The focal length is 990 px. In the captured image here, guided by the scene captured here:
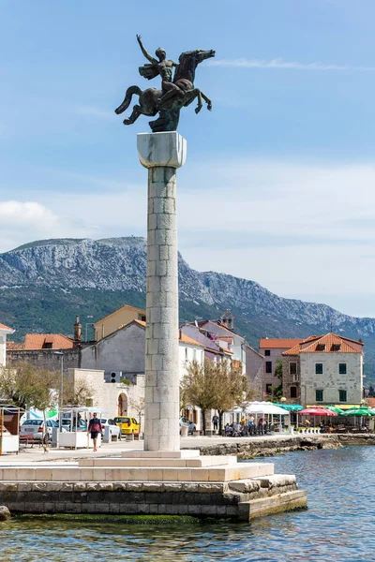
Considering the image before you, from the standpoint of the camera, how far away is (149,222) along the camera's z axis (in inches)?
1084

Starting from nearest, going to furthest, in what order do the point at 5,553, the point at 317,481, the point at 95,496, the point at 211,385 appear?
the point at 5,553 → the point at 95,496 → the point at 317,481 → the point at 211,385

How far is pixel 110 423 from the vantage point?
210ft

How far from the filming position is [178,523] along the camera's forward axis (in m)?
24.0

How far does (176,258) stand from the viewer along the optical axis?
27.8m

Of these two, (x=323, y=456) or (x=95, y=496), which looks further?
(x=323, y=456)

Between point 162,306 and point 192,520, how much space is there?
236 inches

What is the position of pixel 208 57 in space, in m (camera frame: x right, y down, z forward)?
(0.61, -6.43, 28.45)

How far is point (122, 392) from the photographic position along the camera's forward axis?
73.4 meters

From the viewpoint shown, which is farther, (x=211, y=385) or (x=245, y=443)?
(x=211, y=385)

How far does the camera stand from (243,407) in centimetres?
7556

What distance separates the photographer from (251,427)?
75.4 m

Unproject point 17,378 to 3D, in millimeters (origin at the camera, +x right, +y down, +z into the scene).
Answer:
(-9106, 5243, 52969)

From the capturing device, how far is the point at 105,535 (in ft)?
74.9

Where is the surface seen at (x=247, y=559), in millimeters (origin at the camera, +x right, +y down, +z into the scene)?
(1219, 5711, 20266)

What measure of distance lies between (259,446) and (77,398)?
12509mm

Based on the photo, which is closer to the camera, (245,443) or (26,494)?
(26,494)

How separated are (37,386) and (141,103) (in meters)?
24.8

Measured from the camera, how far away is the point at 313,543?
22.5 meters

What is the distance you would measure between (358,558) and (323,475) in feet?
78.2

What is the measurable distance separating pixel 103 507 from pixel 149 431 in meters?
2.90

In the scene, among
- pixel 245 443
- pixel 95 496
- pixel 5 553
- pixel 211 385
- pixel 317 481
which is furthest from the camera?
pixel 211 385

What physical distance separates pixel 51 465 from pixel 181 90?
11.6 metres
